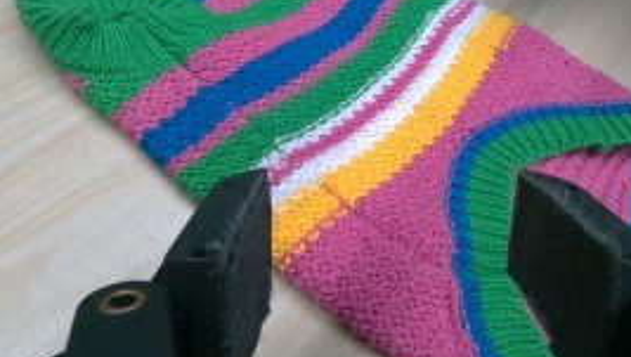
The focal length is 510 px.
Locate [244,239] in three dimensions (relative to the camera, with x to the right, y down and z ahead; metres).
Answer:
(-0.011, 0.010, 0.081)

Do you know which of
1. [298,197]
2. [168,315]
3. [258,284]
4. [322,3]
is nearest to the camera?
[168,315]

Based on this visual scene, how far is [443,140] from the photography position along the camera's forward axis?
0.618ft

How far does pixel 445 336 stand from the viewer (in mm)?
146

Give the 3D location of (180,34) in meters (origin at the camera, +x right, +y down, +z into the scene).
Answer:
(-0.048, -0.052, 0.187)

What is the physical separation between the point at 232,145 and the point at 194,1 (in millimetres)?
76

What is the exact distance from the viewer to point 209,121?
0.177m

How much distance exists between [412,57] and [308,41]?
43mm

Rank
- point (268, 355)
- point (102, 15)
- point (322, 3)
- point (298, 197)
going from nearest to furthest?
point (268, 355), point (298, 197), point (102, 15), point (322, 3)

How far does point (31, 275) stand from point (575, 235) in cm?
14.0

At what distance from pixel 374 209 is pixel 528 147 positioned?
2.79 inches

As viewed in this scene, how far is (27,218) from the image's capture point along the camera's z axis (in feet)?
0.515

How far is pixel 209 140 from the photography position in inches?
6.82

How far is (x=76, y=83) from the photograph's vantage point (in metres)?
0.180

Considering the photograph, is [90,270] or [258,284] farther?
[90,270]

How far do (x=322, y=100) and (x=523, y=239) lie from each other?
0.364ft

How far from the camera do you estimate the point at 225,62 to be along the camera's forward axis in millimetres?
187

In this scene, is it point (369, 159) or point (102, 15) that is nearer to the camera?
point (369, 159)

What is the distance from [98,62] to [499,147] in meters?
0.146

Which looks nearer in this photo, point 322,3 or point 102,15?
point 102,15

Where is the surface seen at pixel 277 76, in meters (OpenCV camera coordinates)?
(-0.014, -0.038, 0.191)

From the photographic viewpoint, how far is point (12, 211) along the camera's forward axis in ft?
0.517

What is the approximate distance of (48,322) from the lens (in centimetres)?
14.1
